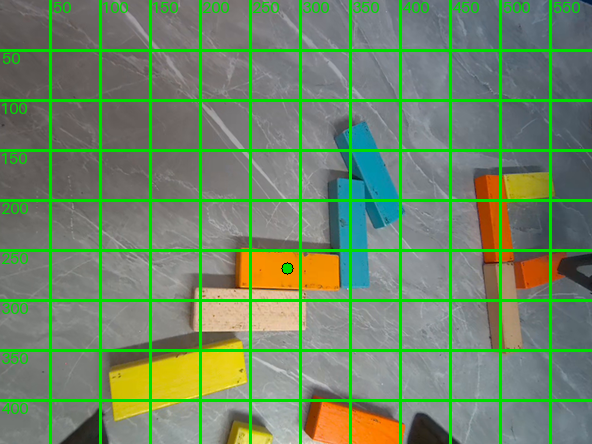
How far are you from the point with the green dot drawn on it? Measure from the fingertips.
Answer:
About 0.157 meters straight-line.
